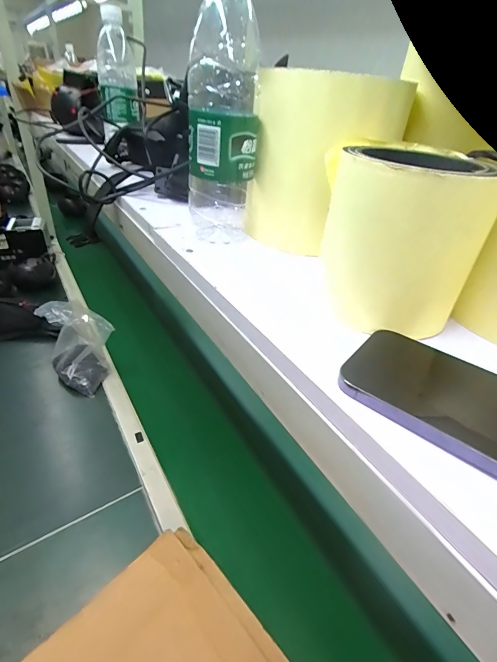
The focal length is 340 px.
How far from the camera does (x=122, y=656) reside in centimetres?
46.8

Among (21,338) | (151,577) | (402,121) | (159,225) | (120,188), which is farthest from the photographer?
(21,338)

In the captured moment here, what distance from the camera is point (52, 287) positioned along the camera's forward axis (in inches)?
46.85

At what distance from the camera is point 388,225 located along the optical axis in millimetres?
201

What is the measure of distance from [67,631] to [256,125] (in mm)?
653

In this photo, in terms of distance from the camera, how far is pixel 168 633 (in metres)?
0.487

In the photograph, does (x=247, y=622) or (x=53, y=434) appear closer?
(x=247, y=622)

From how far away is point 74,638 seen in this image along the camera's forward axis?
1.552ft

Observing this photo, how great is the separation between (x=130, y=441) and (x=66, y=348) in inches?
12.19

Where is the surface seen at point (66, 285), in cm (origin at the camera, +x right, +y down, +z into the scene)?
(-71.7, -18.9, 135.6)

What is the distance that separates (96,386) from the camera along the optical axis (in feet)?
2.705

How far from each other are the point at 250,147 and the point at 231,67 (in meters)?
0.062

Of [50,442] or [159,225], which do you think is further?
[50,442]

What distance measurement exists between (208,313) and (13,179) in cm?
208.5

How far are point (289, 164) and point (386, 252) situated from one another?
160 millimetres

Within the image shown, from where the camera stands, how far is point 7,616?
1.758ft

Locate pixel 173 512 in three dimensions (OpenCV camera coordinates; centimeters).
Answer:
(-13.8, 33.2, 65.5)

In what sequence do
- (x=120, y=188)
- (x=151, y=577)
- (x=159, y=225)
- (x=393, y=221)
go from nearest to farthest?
(x=393, y=221) → (x=159, y=225) → (x=120, y=188) → (x=151, y=577)

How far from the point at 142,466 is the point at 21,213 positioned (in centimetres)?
124.3

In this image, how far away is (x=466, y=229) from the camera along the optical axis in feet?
0.629

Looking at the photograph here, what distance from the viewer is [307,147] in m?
0.297

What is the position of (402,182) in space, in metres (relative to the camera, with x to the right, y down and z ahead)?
(0.085, -0.083, 0.183)
